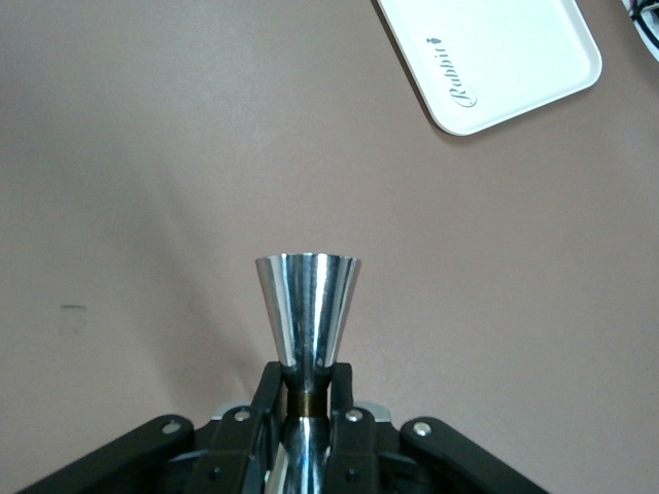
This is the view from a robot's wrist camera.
Between point (459, 179) and point (416, 343), what's the distance in centimetres? Round it. Digits only. -> 17
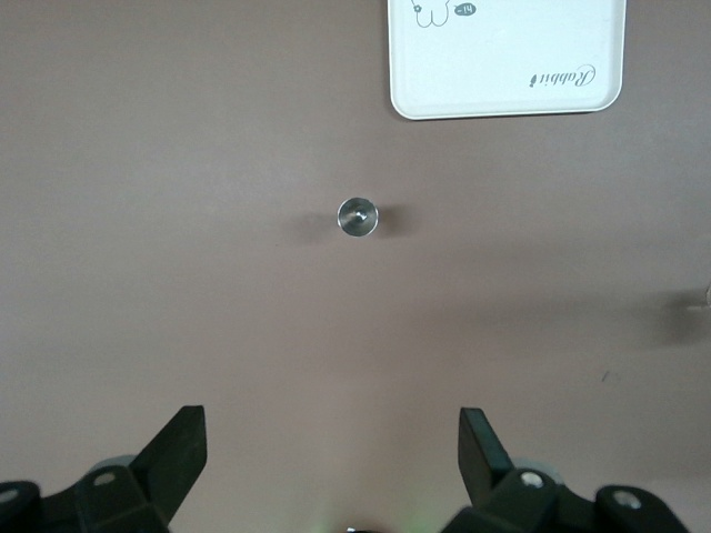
Between point (112, 118) and point (434, 205), what's the distance in centimetres? Round it. Digits only. -> 48
